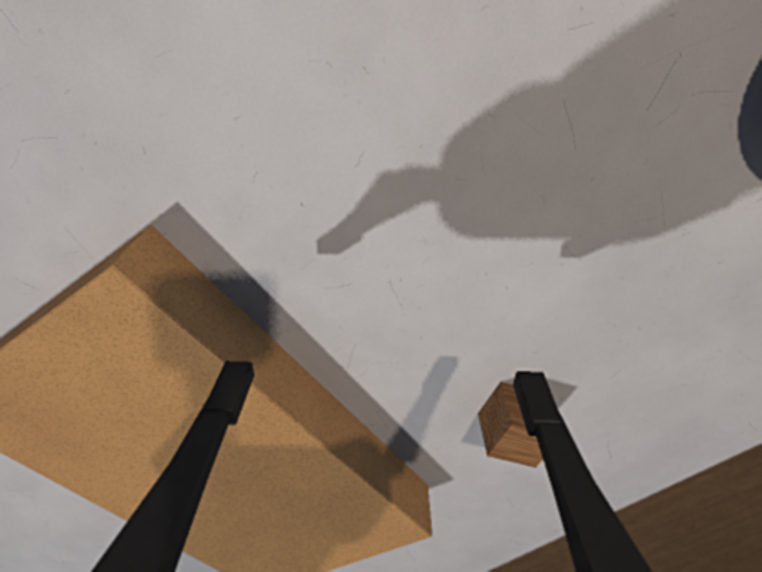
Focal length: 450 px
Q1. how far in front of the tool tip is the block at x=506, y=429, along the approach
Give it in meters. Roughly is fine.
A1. 0.04 meters

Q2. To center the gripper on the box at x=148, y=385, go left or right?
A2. left

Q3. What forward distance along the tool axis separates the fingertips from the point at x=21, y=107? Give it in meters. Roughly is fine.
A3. 0.06 meters

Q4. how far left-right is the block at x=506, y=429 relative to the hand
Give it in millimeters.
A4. 62 millimeters to the right

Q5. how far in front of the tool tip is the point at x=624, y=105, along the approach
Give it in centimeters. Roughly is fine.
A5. 6 centimeters

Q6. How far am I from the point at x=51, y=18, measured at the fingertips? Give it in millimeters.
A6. 168 millimeters

